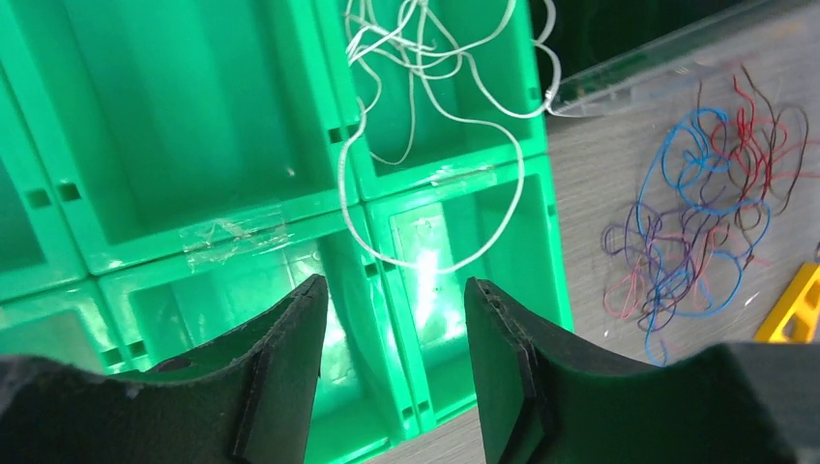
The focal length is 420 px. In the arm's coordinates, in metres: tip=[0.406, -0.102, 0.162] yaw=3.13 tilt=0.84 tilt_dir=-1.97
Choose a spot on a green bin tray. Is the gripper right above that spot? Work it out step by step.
Green bin tray: pixel (175, 91)
Going straight down, the gripper lands at: (346, 252)
Offset right in the image: about -0.082 m
Offset up in the image: about 0.090 m
Image right, in the arm's axes = (cos(yaw), sin(yaw)) = (cos(3.13), sin(3.13)) = (-1.000, 0.012)
Image up, in the arm's axes = (-sin(yaw), cos(yaw)) = (-0.012, -1.000)
Move = offset right * image right + offset up * image up = -0.082 * (-1.000, 0.012) + 0.090 * (-0.012, -1.000) = (0.081, -0.091) m
Goal = tip + move = (0.406, -0.102) + (0.081, -0.091) = (0.487, -0.193) m
Length of the move = sqrt(0.081^2 + (-0.091)^2) = 0.122 m
Lined up (within 0.02 m)? 0.122 >= 0.02, so no
